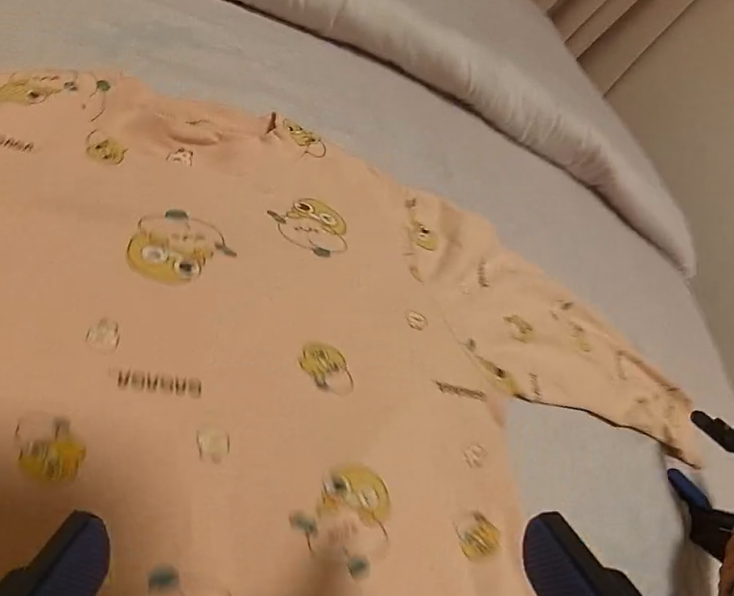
Straight-line distance, the bed at [240, 34] to the peach shirt at [160, 349]: 31 cm.
A straight line from the point at [122, 505] to the point at [327, 219] would be 18 cm long.
When the bed at [240, 34] and the peach shirt at [160, 349] are compared by camera distance, the farther is the bed.
The point at [494, 367] sits 28 cm from the camera.
The distance from the point at [648, 139] to the point at [246, 526] is 155 cm.
